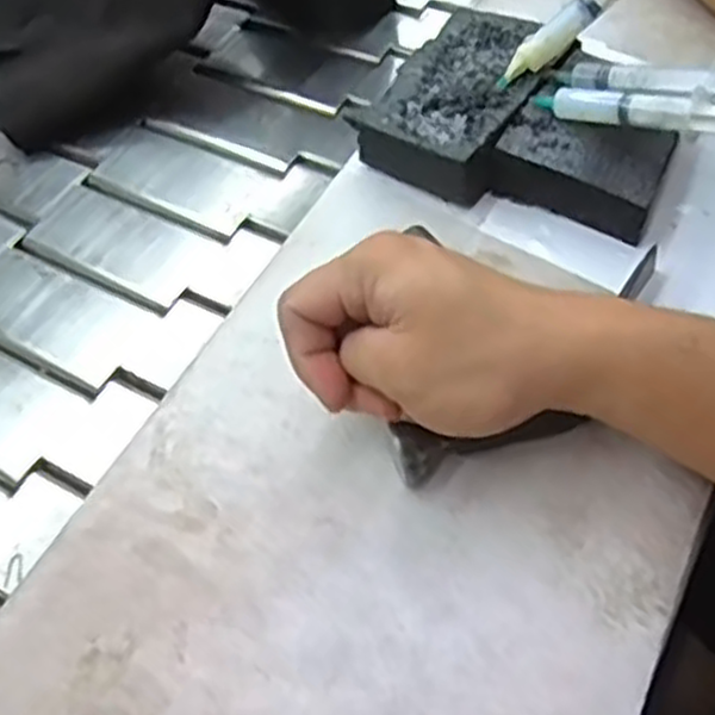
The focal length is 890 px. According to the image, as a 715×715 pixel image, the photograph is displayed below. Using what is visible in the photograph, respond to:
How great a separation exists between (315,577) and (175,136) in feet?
1.230

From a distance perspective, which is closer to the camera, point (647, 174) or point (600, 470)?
point (600, 470)

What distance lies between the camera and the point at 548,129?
0.469 m

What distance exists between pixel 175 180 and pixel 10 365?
16.4cm

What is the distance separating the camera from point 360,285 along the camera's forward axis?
0.355m

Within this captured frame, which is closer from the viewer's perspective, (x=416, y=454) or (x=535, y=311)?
(x=535, y=311)

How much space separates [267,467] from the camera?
1.362ft

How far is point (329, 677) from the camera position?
0.364 m

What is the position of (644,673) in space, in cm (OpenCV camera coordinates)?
(11.2, 12.3, 35.0)

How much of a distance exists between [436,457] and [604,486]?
0.248 feet

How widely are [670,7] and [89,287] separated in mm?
418

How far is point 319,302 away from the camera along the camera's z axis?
14.25 inches

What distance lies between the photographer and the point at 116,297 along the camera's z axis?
558 millimetres

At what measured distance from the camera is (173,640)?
379 millimetres

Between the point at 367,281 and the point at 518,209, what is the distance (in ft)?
0.532

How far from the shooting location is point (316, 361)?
369 millimetres

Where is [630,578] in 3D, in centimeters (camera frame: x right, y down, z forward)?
(11.3, 9.1, 36.7)

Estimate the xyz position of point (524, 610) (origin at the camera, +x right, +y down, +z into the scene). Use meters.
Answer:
(0.068, 0.102, 0.367)

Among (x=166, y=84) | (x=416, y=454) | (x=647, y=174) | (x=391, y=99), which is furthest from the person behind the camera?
(x=166, y=84)

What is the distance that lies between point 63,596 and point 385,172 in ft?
0.894

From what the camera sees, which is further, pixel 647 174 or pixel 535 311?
pixel 647 174

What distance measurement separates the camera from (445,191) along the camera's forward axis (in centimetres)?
49.1

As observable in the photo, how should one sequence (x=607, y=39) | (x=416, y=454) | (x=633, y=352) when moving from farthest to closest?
1. (x=607, y=39)
2. (x=416, y=454)
3. (x=633, y=352)
